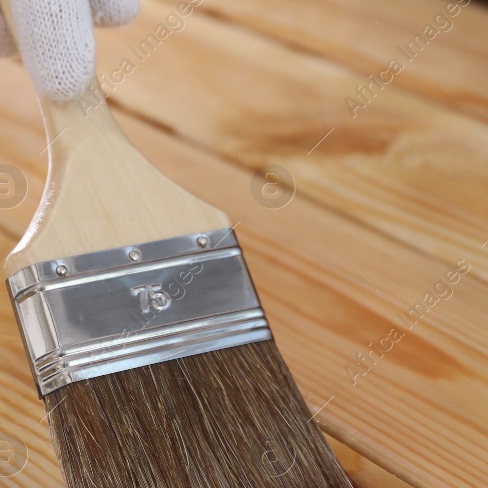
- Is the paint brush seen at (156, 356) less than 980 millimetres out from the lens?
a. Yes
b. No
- a.
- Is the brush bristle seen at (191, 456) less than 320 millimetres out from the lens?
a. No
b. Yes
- a.
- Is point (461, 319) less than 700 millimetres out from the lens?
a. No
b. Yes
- b.
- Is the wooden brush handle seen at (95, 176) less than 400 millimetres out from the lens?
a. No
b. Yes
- a.
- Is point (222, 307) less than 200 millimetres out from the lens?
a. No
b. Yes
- a.
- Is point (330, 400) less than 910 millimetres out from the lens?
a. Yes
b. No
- a.
